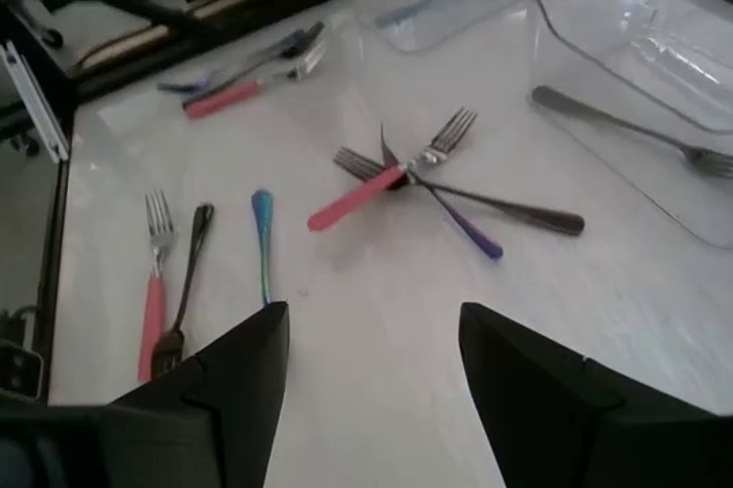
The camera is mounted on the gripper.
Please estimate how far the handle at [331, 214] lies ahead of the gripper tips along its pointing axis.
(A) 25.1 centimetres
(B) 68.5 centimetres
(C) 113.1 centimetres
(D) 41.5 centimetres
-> A
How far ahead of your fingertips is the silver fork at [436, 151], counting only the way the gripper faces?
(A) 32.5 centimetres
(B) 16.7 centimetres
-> A
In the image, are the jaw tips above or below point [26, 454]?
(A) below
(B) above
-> B
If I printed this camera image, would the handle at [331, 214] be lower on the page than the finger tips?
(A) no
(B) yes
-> A
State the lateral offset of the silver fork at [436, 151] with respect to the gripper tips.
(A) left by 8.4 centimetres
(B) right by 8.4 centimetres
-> B
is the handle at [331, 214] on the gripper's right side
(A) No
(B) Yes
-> A
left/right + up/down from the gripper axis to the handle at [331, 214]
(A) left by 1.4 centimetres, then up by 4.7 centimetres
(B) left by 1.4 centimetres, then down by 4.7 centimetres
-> B
